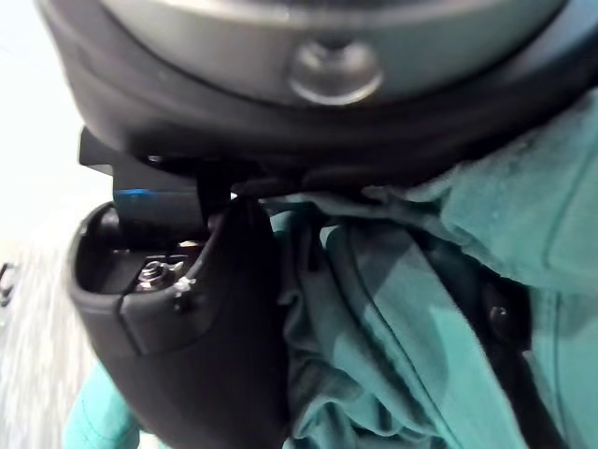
The teal garment seen at <420, 310> appears at a camera distance of 0.069 m.
The camera is separated from point <440, 301> by 0.067 m.
The distance from point <126, 216> to the teal garment seen at <420, 310> is 0.072 m.
In this image, the depth of point <559, 386> is roughly 0.061 m.
By my estimate, point <307, 356> is 0.082 m from the camera.
Measured in 3D, the distance from point <443, 61> to point <154, 379> is 0.080 m.
